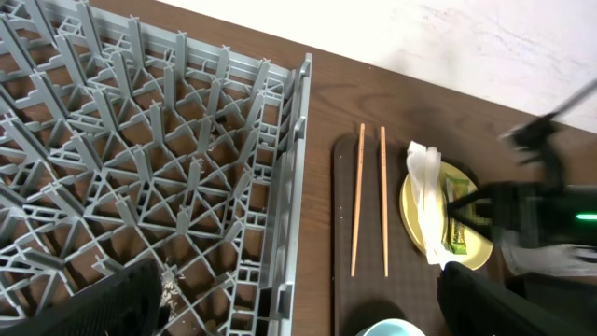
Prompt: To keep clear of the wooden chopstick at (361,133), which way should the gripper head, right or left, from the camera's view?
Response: left

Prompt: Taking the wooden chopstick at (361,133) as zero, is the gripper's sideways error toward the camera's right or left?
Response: left

